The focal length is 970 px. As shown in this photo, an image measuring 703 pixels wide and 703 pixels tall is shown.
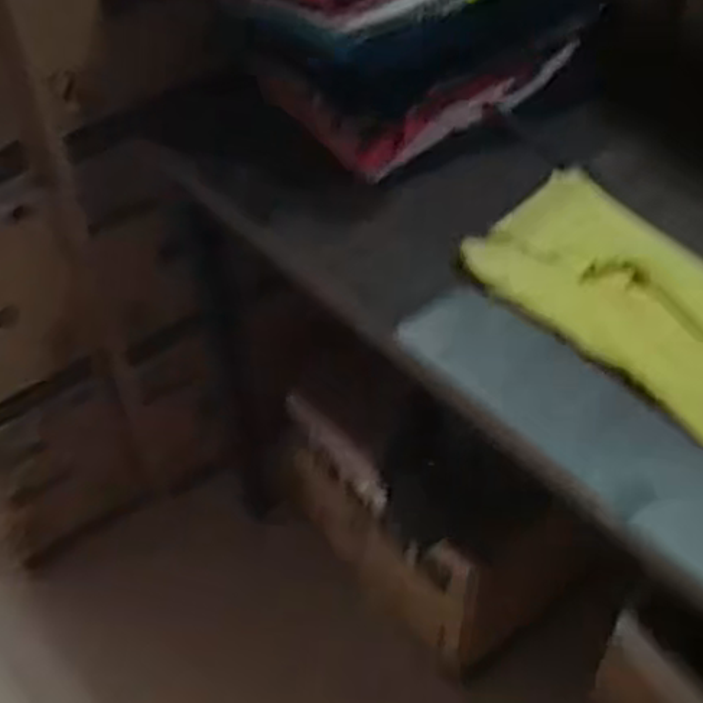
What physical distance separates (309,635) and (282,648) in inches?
2.12

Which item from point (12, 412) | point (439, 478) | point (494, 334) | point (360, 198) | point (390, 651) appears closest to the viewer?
point (494, 334)

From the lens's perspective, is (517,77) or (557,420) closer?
(557,420)

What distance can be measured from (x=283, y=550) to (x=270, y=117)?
861 millimetres

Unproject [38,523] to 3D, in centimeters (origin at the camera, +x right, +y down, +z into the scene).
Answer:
(-50.4, 27.8, 166.0)

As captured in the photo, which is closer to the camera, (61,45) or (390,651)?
(61,45)

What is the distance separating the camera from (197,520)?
173.1 cm

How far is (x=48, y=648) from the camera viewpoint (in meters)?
1.72

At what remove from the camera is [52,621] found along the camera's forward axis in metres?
1.73

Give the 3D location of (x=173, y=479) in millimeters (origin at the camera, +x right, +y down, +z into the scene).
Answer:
(-295, 215, 1696)

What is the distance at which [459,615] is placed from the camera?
128.0 centimetres

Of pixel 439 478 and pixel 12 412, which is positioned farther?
pixel 12 412

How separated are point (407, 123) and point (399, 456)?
0.41m

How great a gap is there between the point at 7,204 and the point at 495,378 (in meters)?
0.63

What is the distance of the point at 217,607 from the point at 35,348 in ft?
2.15

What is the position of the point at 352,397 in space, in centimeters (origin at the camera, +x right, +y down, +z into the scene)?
(0.5, 5.7, 122.9)

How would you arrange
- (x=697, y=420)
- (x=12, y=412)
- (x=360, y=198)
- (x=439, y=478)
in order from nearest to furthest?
(x=697, y=420)
(x=360, y=198)
(x=439, y=478)
(x=12, y=412)

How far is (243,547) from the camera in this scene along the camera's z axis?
5.709 feet

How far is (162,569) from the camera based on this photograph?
1744 mm

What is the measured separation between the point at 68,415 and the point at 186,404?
0.587 ft

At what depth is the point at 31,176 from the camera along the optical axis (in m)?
1.16

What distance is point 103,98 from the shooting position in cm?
113.0

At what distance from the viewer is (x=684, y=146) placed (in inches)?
44.28
